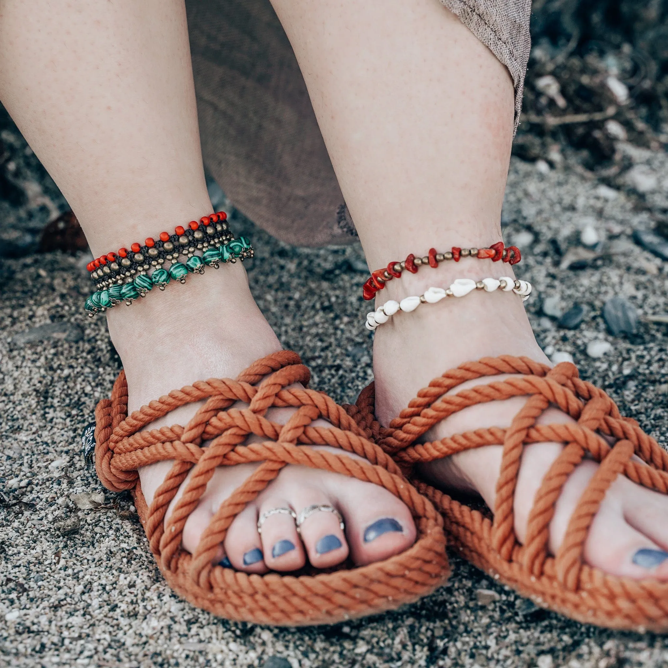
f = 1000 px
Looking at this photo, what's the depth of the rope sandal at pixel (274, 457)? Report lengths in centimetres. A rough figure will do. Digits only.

42

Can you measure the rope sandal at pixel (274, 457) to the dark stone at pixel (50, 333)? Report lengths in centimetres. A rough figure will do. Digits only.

21

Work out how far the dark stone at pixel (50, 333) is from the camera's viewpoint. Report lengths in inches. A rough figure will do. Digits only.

22

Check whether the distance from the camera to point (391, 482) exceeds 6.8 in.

yes

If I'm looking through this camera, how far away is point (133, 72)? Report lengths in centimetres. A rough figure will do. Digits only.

45

